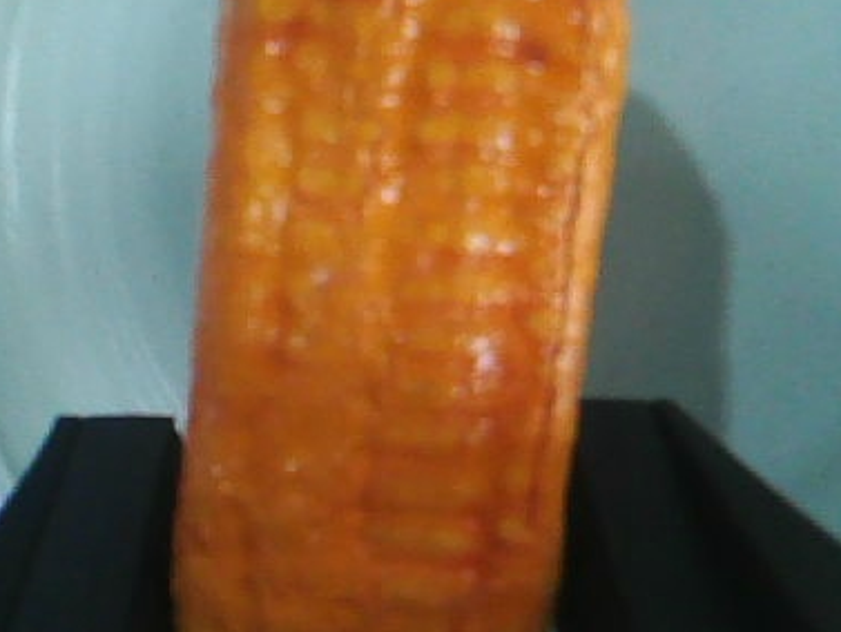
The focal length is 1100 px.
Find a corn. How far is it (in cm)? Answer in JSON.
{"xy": [402, 246], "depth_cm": 8.8}
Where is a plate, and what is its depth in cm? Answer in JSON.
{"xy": [793, 132], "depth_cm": 15.8}
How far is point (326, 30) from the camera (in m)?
0.088
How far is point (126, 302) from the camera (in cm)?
19.1
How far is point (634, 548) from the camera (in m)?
0.092
